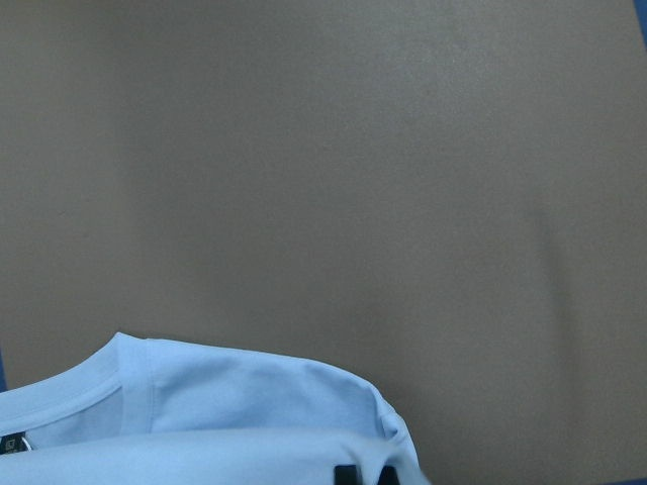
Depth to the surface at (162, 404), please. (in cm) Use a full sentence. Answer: The image puts the surface at (162, 404) at a depth of 25.9 cm.
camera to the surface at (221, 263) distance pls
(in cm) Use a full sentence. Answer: Along the camera's viewing axis, the surface at (221, 263) is 26.3 cm out.
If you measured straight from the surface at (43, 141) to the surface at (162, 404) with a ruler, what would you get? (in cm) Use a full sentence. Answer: The surface at (43, 141) and the surface at (162, 404) sit about 17.3 cm from each other.
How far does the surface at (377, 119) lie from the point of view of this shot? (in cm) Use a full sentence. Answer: The depth at the surface at (377, 119) is 25.3 cm.
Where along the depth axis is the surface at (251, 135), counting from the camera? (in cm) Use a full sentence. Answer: The camera sees the surface at (251, 135) at a depth of 26.3 cm.
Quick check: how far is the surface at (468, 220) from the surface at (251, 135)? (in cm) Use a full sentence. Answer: distance from the surface at (468, 220) to the surface at (251, 135) is roughly 12.8 cm
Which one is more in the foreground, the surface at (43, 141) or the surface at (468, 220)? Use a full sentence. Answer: Between the surface at (43, 141) and the surface at (468, 220), the one more in the foreground is the surface at (468, 220).
